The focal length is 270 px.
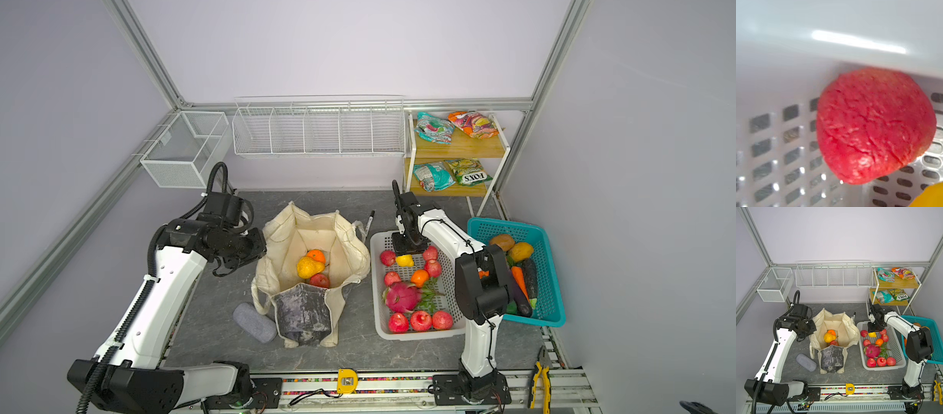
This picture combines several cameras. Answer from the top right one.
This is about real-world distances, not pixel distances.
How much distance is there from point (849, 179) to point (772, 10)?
0.275 feet

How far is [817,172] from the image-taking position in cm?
16.6

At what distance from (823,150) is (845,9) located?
0.085 metres

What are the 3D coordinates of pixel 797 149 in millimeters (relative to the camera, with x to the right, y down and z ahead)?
(-17, 21, 151)

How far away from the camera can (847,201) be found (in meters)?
0.191

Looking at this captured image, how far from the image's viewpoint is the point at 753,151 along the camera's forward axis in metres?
0.134

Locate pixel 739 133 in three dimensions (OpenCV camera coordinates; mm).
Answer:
(-33, 10, 127)

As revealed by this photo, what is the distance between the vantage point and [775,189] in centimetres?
14.8

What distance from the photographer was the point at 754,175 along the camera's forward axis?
5.43 inches

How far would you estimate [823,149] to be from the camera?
0.131 metres

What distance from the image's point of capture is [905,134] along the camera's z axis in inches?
4.51

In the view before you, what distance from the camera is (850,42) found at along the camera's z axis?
5.7cm

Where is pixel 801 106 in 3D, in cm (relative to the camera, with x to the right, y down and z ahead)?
(-1.5, 0.1, 14.4)

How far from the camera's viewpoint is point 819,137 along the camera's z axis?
5.27 inches
